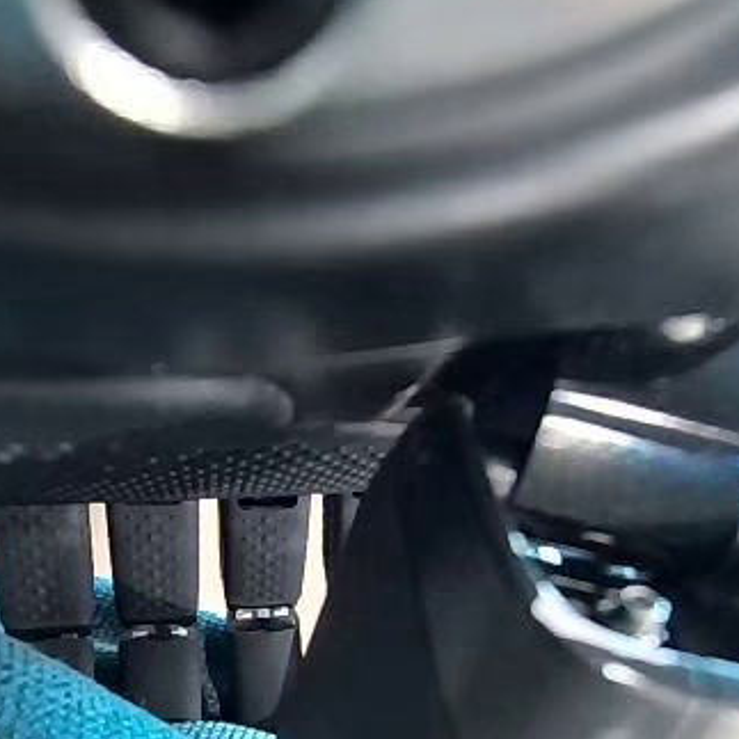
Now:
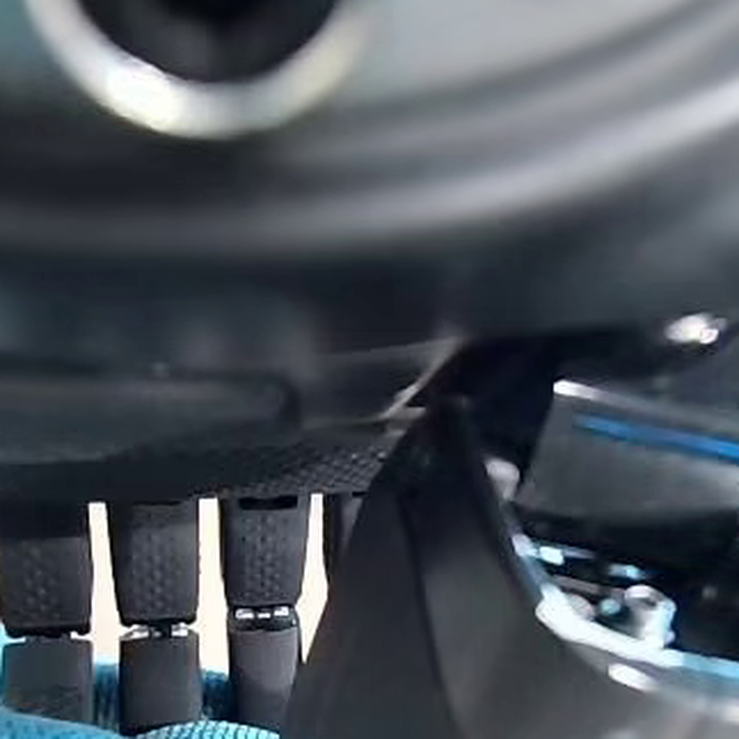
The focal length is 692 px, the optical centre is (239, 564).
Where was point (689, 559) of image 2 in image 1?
on the gripper
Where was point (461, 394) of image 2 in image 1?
on the gripper
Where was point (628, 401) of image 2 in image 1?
moved
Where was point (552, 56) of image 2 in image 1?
on the gripper
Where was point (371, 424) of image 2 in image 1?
on the gripper
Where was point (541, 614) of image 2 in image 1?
on the gripper
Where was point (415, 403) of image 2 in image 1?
on the gripper
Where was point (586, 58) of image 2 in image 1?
on the gripper
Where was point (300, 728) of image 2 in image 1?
on the gripper
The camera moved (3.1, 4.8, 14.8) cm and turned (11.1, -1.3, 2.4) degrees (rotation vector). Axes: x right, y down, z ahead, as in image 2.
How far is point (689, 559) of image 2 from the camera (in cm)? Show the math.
Same point in image 1: it moves with the camera, so can't triangulate
Estimated depth: about 6.8 cm
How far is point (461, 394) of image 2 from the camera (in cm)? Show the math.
Same point in image 1: it moves with the camera, so can't triangulate
Estimated depth: about 6.5 cm
